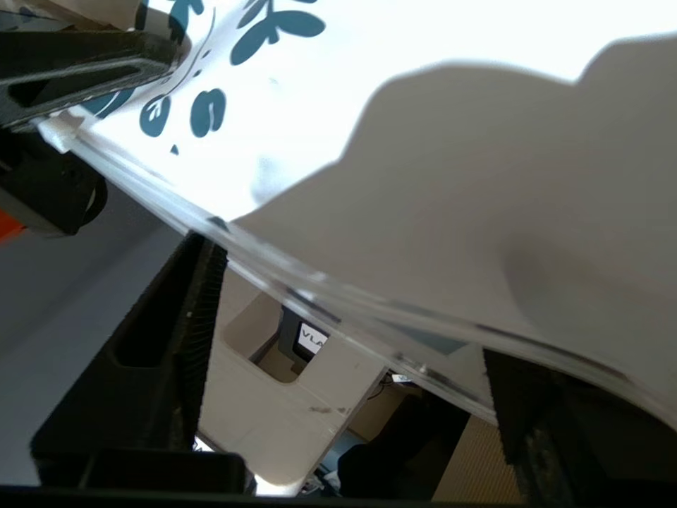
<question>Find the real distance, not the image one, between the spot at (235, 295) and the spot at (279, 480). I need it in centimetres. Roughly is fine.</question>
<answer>13cm</answer>
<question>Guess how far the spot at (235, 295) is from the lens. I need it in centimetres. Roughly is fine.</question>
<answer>34cm</answer>
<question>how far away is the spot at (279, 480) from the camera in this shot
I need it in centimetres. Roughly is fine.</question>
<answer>26cm</answer>
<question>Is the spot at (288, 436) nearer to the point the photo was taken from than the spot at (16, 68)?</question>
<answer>no</answer>
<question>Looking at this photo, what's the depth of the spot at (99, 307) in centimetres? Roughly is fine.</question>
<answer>97cm</answer>
